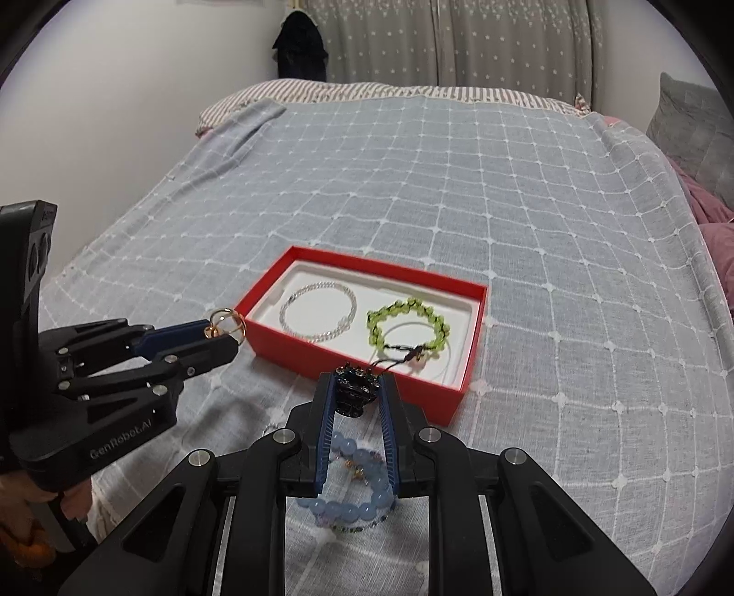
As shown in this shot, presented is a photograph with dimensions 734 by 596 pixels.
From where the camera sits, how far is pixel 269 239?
1.272 feet

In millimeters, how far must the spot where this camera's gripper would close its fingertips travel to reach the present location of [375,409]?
93

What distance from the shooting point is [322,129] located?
0.69 m

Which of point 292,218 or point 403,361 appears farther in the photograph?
point 292,218

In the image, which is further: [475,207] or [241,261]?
[475,207]

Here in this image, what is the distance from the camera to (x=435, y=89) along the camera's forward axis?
0.66m

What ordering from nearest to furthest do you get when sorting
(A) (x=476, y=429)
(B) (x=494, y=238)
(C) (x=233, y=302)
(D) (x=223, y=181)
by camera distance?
(A) (x=476, y=429) < (C) (x=233, y=302) < (B) (x=494, y=238) < (D) (x=223, y=181)

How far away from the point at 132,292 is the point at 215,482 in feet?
1.46

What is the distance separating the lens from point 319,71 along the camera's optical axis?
1820mm

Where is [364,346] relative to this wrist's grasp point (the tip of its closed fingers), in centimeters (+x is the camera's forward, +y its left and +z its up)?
(7.5, -0.3, 0.9)

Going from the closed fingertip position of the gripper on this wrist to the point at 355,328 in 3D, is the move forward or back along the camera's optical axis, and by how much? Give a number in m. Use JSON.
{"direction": "forward", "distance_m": 0.087}

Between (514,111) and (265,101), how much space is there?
0.80 meters

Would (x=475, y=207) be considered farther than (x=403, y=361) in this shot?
Yes

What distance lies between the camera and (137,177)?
102.0 centimetres

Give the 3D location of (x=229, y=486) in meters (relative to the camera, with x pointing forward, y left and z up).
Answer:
(0.060, 0.035, -0.048)

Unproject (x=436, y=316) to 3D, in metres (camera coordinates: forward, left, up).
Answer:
(0.214, -0.060, -0.006)

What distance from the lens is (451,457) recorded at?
65 millimetres

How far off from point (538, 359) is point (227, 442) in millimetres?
281

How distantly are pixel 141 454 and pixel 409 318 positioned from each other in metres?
0.28

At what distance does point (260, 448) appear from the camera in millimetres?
69

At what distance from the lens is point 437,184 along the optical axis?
464 millimetres

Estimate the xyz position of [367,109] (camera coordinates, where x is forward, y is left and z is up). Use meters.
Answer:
(0.687, -0.025, 0.597)

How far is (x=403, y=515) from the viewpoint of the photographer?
0.493ft

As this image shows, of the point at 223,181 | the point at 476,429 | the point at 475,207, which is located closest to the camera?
the point at 476,429

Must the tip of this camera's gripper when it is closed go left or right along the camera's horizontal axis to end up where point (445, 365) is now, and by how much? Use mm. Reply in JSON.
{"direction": "right", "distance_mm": 59}

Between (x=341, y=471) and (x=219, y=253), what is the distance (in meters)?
0.35

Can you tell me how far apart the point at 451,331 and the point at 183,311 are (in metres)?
0.30
